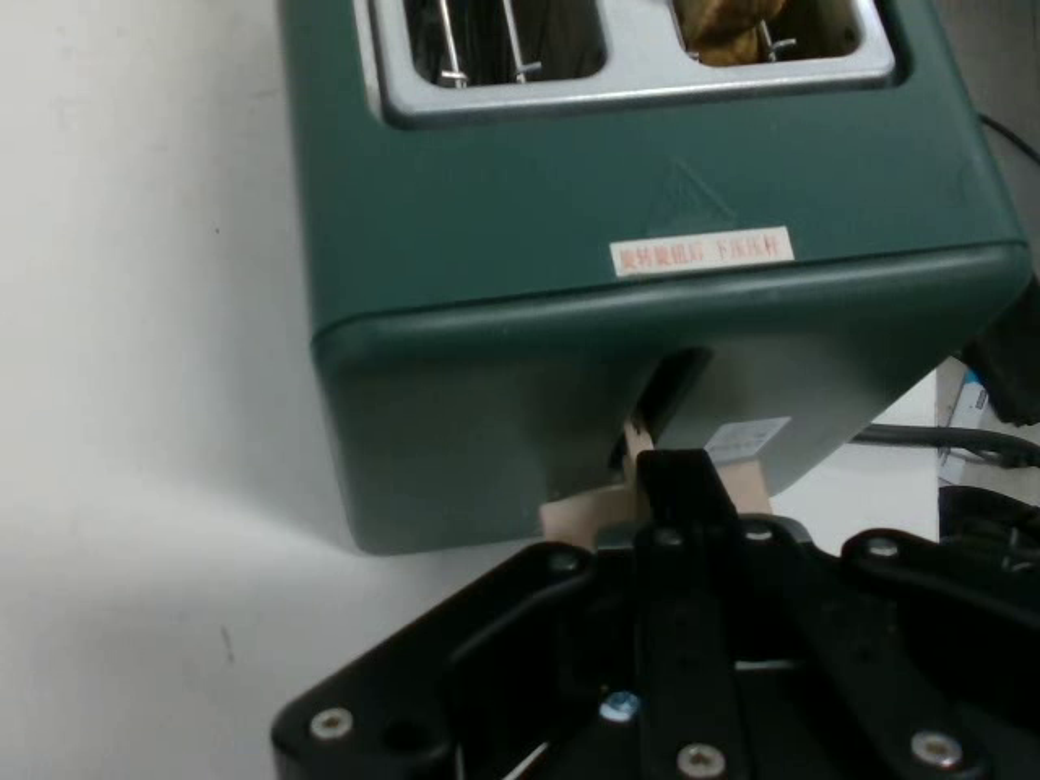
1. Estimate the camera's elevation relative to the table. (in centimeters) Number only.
29.9
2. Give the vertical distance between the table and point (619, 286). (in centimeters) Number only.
16.1
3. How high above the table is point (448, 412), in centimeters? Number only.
13.1
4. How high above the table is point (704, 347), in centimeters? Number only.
14.9
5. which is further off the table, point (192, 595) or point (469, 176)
point (469, 176)
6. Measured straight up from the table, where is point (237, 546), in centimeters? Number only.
0.0
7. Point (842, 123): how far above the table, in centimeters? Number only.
16.3
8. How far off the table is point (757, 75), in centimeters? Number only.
16.3
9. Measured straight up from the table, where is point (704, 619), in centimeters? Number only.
18.0
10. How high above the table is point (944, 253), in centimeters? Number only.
16.2
